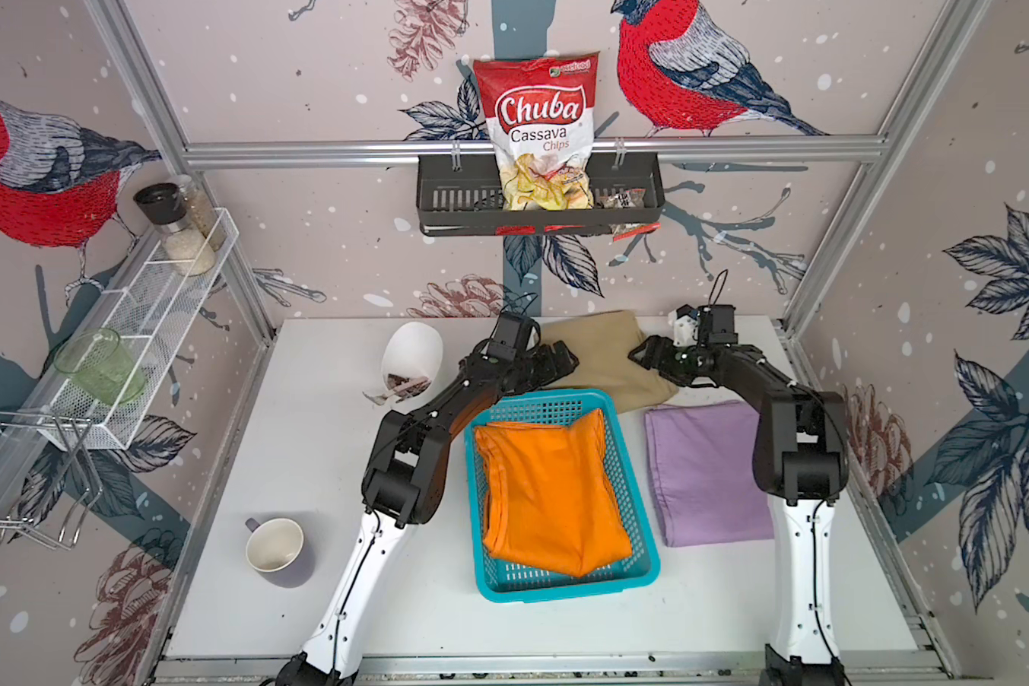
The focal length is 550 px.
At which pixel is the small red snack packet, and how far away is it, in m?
(647, 227), 0.918 m
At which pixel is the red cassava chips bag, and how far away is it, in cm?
(543, 153), 85.4 cm
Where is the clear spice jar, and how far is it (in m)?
(203, 212), 0.871 m
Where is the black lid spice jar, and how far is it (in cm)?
(188, 254), 84.4 cm
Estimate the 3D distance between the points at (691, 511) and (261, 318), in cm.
96.8
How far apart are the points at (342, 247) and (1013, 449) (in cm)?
114.8
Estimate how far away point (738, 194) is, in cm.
106.7
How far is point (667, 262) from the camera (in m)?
1.184
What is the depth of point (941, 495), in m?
0.869
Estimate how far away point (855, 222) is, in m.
1.031
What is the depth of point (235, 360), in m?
1.199
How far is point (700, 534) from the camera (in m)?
0.892
